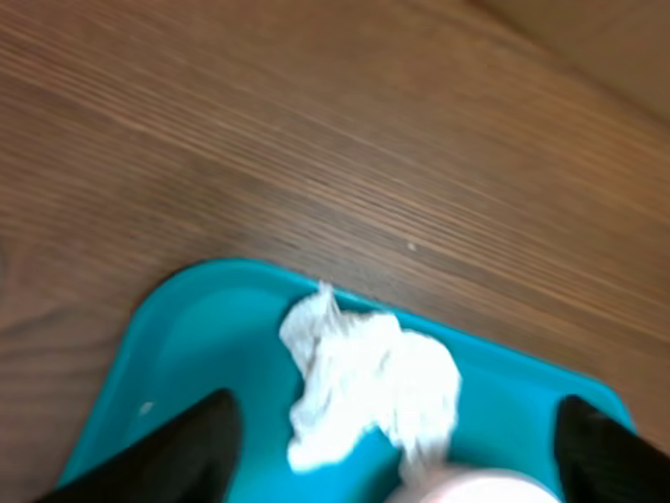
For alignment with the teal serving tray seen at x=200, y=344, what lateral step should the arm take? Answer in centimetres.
left by 9.7 cm
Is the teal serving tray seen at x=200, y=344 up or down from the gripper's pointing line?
down
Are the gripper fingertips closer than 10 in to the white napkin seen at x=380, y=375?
yes
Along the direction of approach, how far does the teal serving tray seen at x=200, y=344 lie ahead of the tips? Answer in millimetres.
108 mm
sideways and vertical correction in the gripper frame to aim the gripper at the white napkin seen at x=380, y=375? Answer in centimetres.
left by 1.0 cm, down by 8.6 cm
